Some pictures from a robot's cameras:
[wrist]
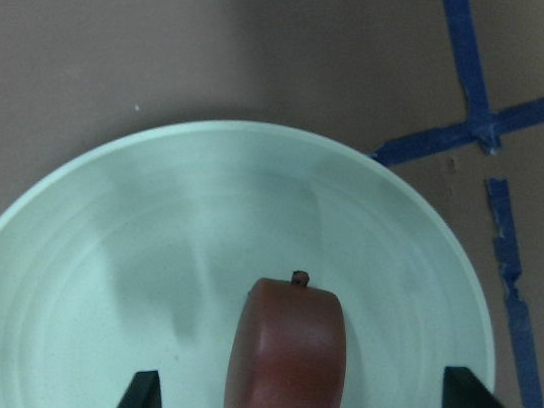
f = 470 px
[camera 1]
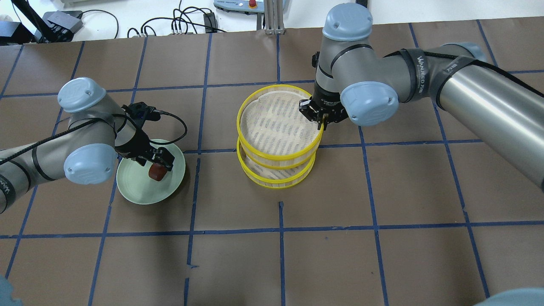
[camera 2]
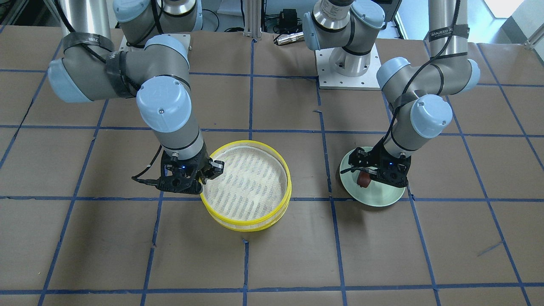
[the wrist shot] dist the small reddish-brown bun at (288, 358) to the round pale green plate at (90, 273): 8cm.
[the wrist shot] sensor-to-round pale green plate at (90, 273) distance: 17cm.
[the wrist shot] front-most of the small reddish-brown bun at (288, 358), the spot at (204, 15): The small reddish-brown bun at (288, 358).
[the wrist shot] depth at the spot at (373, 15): 18cm.
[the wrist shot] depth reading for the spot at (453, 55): 18cm.
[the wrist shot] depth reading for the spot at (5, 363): 17cm.
